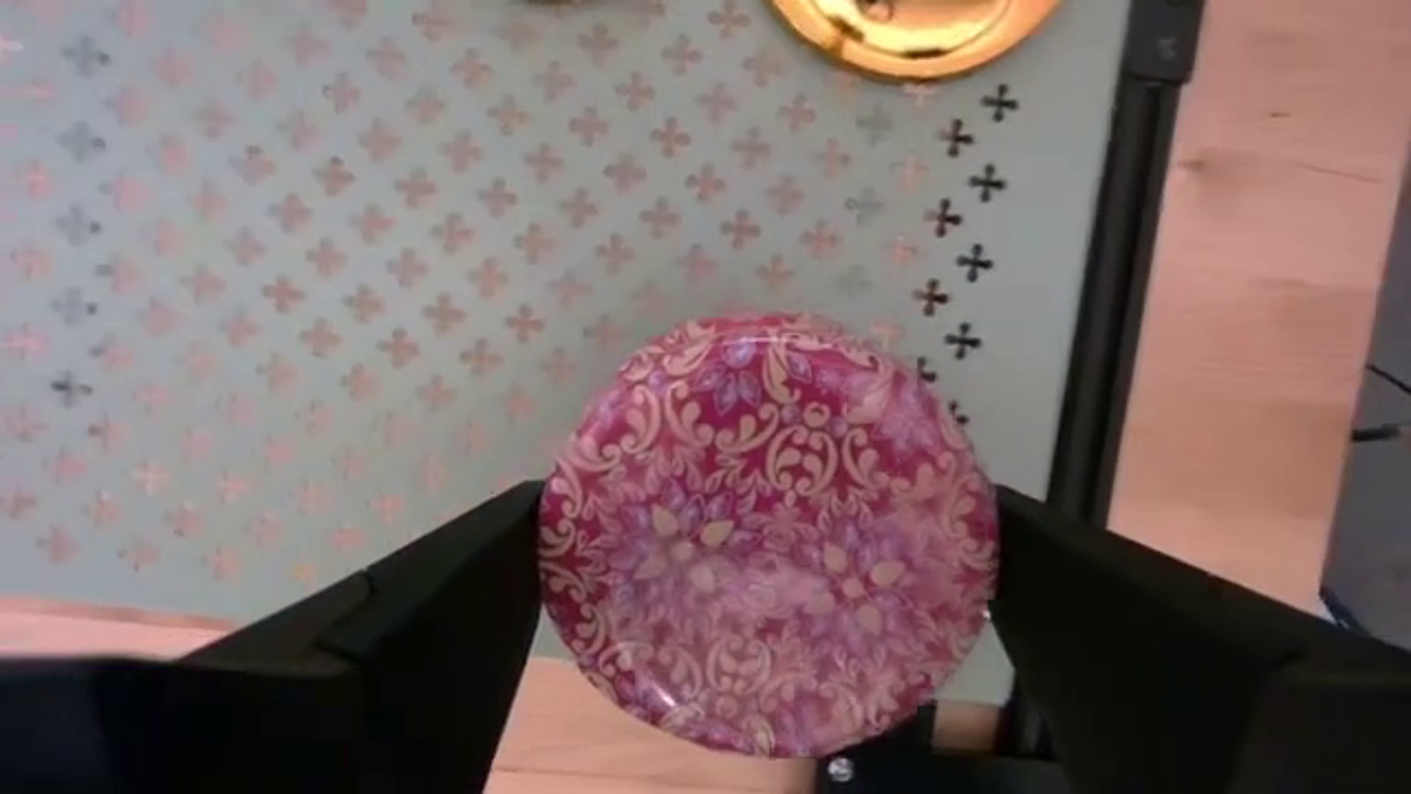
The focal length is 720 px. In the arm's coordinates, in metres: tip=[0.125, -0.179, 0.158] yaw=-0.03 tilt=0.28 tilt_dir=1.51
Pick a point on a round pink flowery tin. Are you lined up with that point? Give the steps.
Round pink flowery tin: at (768, 537)
Spot straight below the gripper: (770, 514)
Offset right in the picture ≈ -0.002 m
Offset up in the picture ≈ 0.002 m
Picture right, in the arm's axes = (cos(yaw), sin(yaw)) = (cos(-0.03), sin(-0.03)) = (1.000, -0.030)
Picture up, in the arm's axes = (-sin(yaw), cos(yaw)) = (0.030, 1.000)
Move = offset right · picture right + offset up · picture up = -0.002 · (1.000, -0.030) + 0.002 · (0.030, 1.000) = (-0.002, 0.002) m
Goal = tip + move = (0.125, -0.179) + (-0.002, 0.002) = (0.123, -0.177) m
Length of the move = √((-0.002)² + 0.002²) = 0.003 m
Lined up (within 0.02 m)? 0.003 < 0.02, so yes
